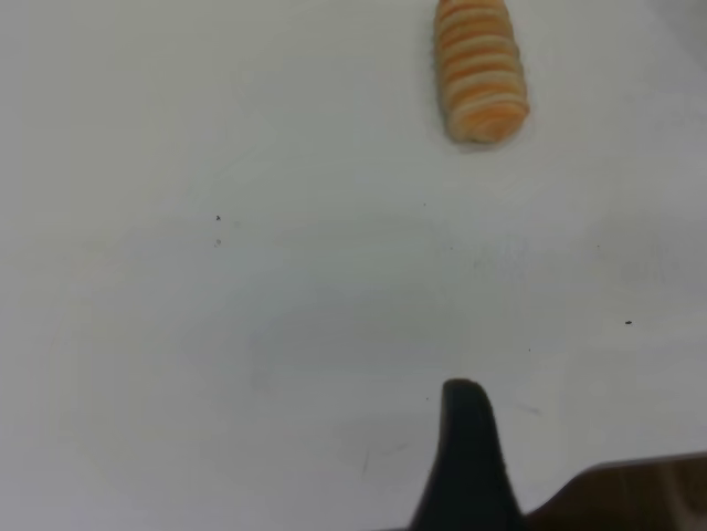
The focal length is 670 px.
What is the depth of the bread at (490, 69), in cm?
52.5
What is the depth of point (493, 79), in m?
0.50
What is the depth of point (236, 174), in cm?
52.2
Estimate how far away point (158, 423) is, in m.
0.44
